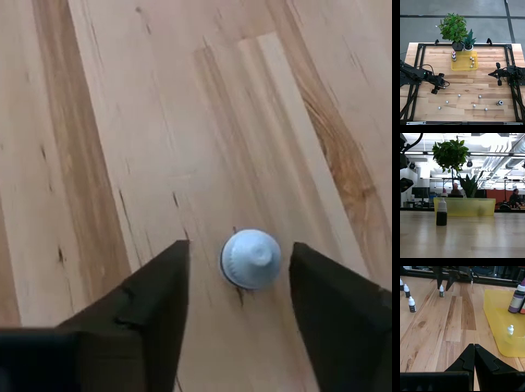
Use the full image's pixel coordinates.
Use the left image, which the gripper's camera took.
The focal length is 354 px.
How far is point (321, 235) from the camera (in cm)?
14.6
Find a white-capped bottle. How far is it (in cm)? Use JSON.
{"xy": [250, 259], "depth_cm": 9.8}
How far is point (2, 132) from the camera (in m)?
0.156
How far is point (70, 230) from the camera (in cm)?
14.7
